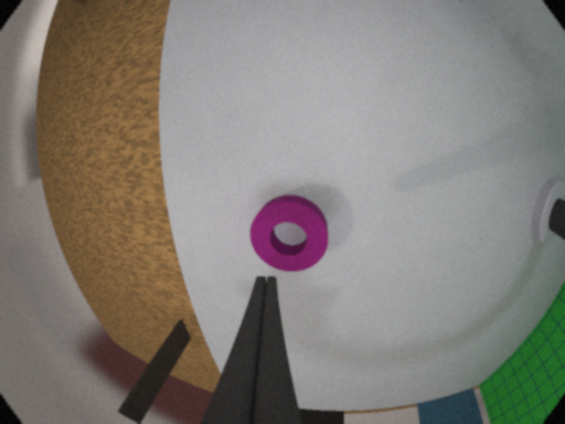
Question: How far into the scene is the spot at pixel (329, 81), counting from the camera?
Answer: 5.5 in

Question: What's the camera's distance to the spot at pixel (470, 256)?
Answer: 6.5 in

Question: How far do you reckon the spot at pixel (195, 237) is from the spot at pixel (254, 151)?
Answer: 4.6 in

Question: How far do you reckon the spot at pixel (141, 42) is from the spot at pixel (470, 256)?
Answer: 76.4 in

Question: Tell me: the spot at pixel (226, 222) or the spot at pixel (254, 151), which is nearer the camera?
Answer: the spot at pixel (254, 151)

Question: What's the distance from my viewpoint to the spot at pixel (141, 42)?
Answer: 35.8 in

